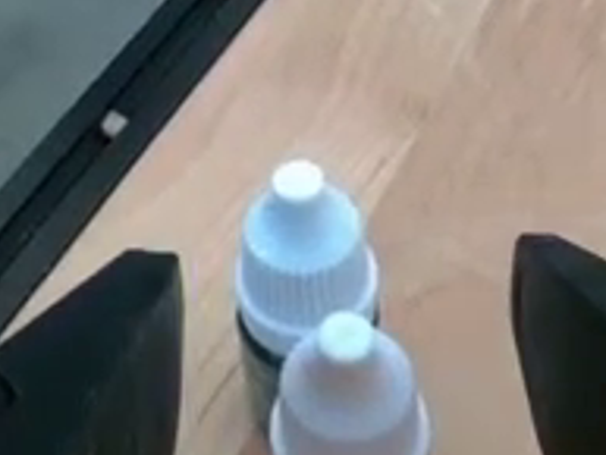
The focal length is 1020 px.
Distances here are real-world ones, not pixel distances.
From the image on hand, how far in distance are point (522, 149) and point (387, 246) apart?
1.27 inches

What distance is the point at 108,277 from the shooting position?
93 mm

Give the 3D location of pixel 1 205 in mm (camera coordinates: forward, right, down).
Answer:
(181, -54, -4)

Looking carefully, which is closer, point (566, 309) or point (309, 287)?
point (566, 309)

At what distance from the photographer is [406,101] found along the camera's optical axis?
190 mm

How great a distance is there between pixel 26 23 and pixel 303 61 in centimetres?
139.0

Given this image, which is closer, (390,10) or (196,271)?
(196,271)

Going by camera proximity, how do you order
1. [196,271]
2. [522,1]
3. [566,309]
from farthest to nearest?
[522,1] > [196,271] > [566,309]

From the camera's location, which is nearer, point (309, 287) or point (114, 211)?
point (309, 287)

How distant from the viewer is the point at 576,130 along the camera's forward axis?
18.3 centimetres

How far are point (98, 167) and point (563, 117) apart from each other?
8.5cm

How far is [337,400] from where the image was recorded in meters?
0.107

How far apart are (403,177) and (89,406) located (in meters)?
0.116

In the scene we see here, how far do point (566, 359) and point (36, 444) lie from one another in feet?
0.166

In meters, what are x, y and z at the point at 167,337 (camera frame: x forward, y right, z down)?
(0.093, -0.012, 0.010)

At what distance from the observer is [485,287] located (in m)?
0.164

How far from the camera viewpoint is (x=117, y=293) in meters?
0.090

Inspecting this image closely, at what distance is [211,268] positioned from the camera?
0.169 metres

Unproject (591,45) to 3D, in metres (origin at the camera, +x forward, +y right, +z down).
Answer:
(0.197, 0.056, -0.036)

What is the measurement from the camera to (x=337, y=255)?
0.118 meters

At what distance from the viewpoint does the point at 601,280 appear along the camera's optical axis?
9.4cm

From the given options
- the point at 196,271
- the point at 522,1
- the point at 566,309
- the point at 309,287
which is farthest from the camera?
the point at 522,1

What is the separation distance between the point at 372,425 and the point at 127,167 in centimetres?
9.2
